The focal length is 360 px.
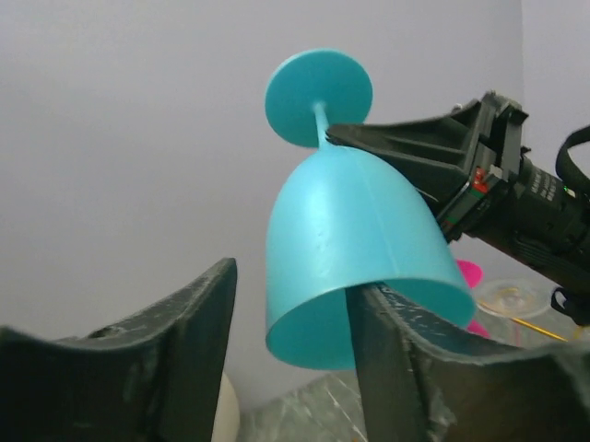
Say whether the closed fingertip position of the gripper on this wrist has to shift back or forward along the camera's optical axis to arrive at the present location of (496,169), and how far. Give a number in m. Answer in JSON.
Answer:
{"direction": "forward", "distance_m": 0.042}

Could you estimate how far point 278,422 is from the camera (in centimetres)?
71.0

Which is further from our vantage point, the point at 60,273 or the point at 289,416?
the point at 289,416

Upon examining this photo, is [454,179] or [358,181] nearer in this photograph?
[358,181]

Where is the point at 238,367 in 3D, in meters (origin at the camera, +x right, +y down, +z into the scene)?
(-0.113, 0.294, 0.732)

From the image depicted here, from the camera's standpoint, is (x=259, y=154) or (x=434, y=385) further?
(x=259, y=154)

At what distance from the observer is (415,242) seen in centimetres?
13.6

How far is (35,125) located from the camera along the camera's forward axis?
20.75 inches

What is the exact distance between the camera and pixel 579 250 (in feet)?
0.681

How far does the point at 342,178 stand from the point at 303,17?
23.17 inches

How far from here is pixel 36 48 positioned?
1.671 ft

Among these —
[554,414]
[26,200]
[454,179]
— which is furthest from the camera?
[26,200]

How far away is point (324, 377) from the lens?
806 millimetres

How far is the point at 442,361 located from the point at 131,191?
0.613m

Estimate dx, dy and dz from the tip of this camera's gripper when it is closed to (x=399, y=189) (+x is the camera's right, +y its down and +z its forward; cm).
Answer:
(4.5, -3.4, 1.0)

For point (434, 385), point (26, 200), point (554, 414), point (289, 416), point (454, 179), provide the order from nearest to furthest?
point (554, 414)
point (434, 385)
point (454, 179)
point (26, 200)
point (289, 416)

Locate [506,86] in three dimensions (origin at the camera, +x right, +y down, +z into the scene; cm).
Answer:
(49.8, -32.2, 83.7)

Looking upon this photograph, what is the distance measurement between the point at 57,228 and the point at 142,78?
27.2 centimetres

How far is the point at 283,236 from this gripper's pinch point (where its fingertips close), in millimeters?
16

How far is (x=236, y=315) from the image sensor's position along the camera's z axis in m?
0.708

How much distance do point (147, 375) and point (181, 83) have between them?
1.977 ft

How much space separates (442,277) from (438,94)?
2.480ft

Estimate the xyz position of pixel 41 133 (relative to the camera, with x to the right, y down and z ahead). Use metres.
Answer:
(-0.375, -0.133, 0.532)

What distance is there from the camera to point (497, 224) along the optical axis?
0.715 ft

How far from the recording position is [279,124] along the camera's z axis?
25.8cm

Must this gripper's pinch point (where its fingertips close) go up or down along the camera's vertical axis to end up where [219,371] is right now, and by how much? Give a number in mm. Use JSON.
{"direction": "down", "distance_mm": 34}

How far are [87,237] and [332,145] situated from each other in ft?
1.713
